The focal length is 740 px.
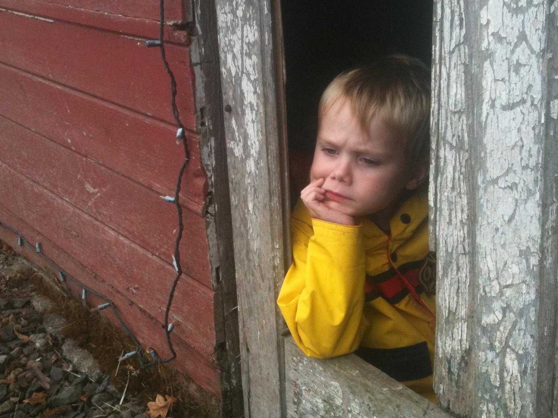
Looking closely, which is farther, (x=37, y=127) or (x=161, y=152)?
(x=37, y=127)

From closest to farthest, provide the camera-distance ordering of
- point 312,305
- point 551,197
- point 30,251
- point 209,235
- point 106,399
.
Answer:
point 551,197 → point 312,305 → point 209,235 → point 106,399 → point 30,251

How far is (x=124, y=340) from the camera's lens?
315 centimetres

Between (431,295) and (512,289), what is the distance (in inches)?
29.5

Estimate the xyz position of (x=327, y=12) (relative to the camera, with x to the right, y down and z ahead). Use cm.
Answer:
(18, -75, 287)

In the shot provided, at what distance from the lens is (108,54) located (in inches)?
101

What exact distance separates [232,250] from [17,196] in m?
1.85

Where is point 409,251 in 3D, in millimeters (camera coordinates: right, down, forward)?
(368, 119, 2110)

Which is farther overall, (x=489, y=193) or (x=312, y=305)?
(x=312, y=305)

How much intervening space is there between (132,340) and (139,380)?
0.18 metres

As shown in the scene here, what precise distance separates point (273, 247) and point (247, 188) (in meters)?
0.19

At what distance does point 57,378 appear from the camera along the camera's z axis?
3.13 m

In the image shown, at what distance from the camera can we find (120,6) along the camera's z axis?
2.40m

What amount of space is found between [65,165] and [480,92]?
85.9 inches

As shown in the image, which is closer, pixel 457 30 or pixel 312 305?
pixel 457 30

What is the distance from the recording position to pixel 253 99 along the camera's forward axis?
6.59 feet

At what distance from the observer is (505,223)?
1.41 meters

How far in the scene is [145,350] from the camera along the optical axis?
303cm

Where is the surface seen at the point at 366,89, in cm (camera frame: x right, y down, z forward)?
(22, -31, 192)

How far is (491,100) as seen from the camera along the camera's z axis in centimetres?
136

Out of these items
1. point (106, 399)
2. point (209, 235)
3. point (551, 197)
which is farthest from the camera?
point (106, 399)

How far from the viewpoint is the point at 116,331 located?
320 cm

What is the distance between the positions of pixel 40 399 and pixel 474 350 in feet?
6.69
